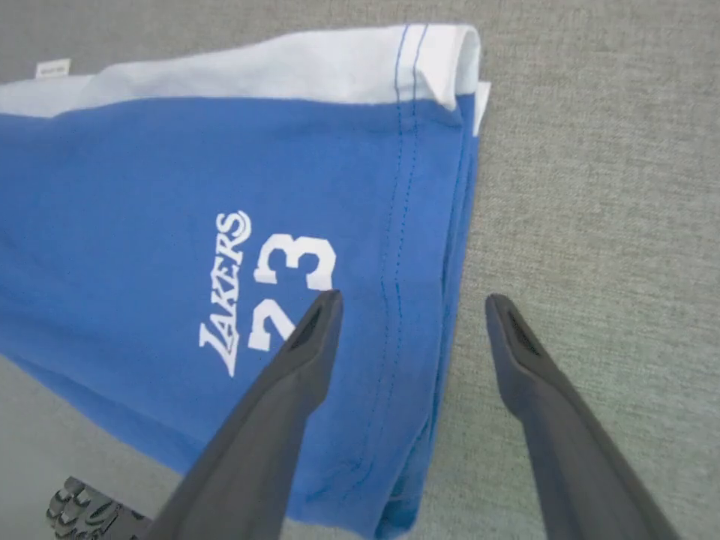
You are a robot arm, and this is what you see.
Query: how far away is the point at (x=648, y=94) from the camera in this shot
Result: 10.2 cm from the camera.
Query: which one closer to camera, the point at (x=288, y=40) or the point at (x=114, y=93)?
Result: The point at (x=288, y=40), I think.
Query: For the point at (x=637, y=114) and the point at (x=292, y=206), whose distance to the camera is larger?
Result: The point at (x=292, y=206), I'd say.
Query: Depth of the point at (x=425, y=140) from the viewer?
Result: Close to 11.9 cm.
